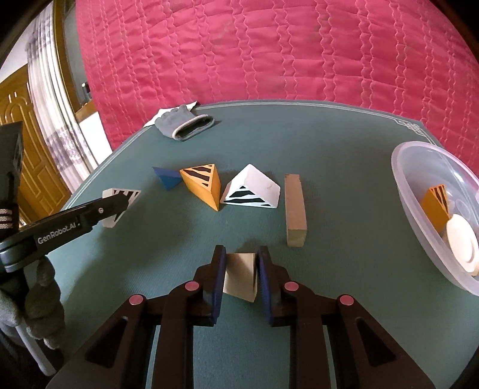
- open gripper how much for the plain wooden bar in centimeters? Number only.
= 1.5
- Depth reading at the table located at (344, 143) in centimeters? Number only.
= 23.0
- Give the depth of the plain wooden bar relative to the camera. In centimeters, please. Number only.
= 13.3
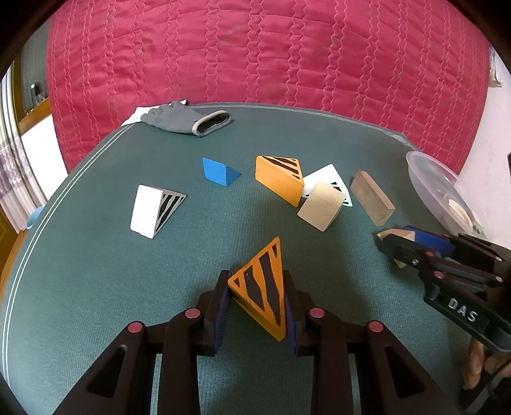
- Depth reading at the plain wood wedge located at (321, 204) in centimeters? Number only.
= 16.4
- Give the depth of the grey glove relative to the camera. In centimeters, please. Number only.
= 28.1
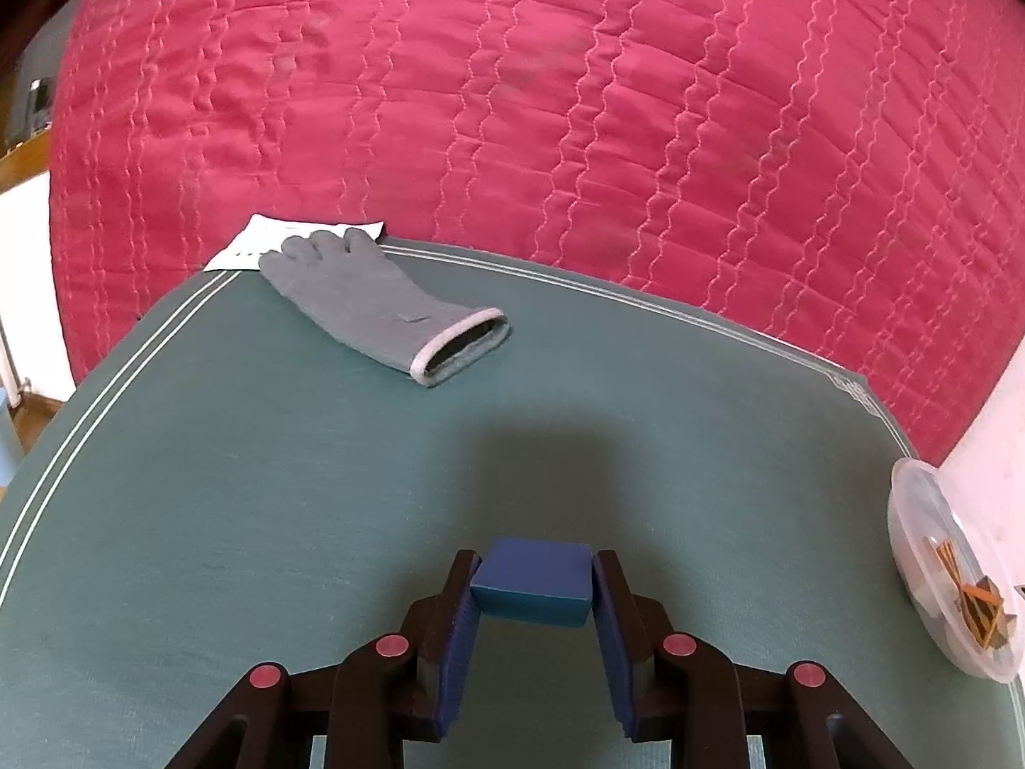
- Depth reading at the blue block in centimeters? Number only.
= 10.8
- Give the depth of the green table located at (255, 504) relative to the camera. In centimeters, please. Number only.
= 15.5
